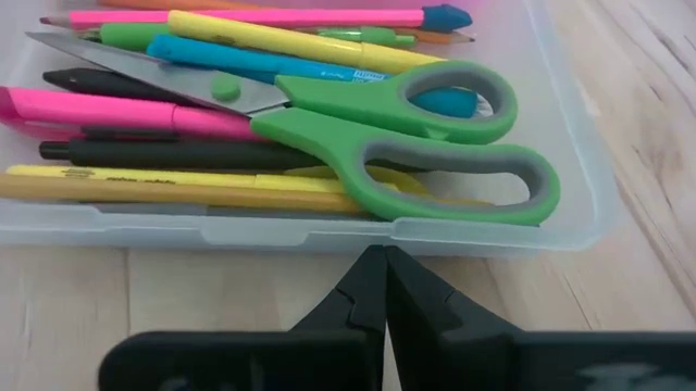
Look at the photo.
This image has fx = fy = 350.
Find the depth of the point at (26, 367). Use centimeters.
10 cm or so.

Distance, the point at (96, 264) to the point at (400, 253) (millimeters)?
Looks like 98 mm.

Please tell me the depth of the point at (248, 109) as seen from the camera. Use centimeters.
Close to 12 cm.

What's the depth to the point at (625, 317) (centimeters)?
About 14 cm from the camera.

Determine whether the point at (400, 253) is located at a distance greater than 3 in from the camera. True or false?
True.

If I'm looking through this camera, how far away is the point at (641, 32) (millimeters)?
It's 222 mm away.

